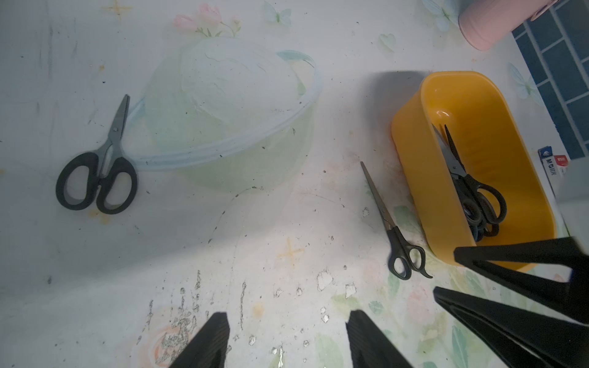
From fingertips to the large black scissors seen at (402,248), what's the distance? A rough figure will do. Answer in a sentence. The distance from the fingertips to the large black scissors seen at (402,248) is 23 centimeters.
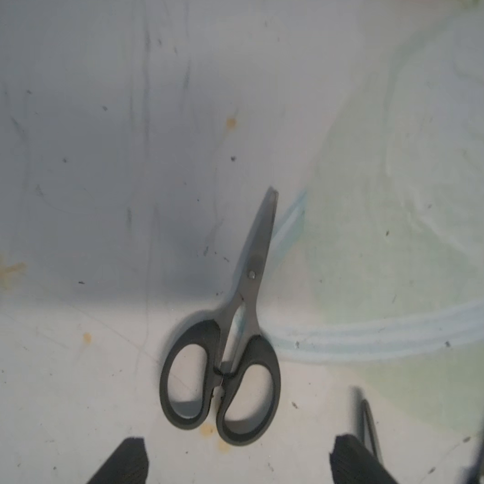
From fingertips to the black scissors seen at (210,333), what's the distance? A rough figure will do. Answer in a sentence. The distance from the fingertips to the black scissors seen at (210,333) is 6 centimeters.
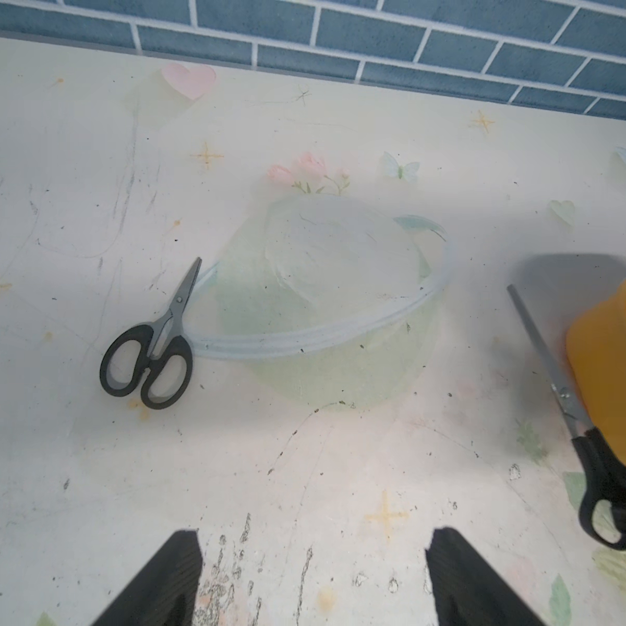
From fingertips to the large black scissors seen at (145,333), what's the distance? A rough figure will do. Answer in a sentence. The distance from the fingertips to the large black scissors seen at (145,333) is 21 centimeters.
